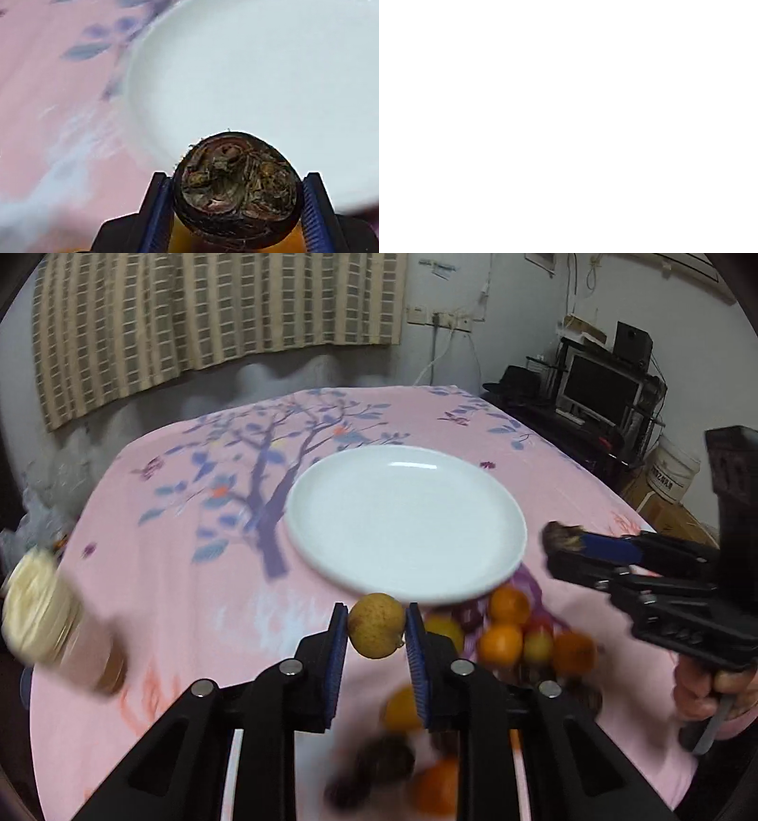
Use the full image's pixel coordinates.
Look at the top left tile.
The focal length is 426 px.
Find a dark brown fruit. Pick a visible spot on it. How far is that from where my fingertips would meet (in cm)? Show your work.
Where the fingertips would meet: pixel (242, 194), depth ~ 12.9 cm
Dark brown fruit: pixel (236, 195), depth ~ 10.9 cm
Ahead = object depth - fingertip depth = 10.9 - 12.9 = -2.0 cm
Right of the fingertips ~ -0.2 cm
Down from the fingertips ~ -0.6 cm
Total distance = sqrt(ahead**2 + right**2 + down**2) = sqrt((-2.0)**2 + (-0.2)**2 + (-0.6)**2) = 2.1 cm
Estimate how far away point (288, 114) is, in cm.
28.2
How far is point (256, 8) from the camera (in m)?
0.374
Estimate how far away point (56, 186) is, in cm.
27.2
